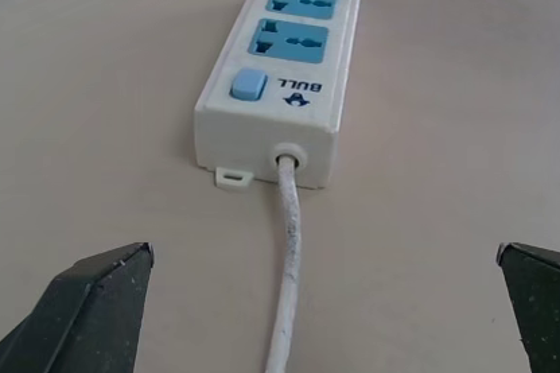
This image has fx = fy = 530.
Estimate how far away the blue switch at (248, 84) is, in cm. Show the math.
Actual span ~ 1.3 cm
Endpoints: (233, 81), (265, 88)
Span in the image = sqrt((265 - 233)**2 + (88 - 81)**2) = 33 px
Distance = focal length * actual span / span in the image = 530 * 1.3 / 33 = 20.9 cm
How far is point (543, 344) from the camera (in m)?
0.087
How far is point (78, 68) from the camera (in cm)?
28.2
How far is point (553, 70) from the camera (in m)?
0.301
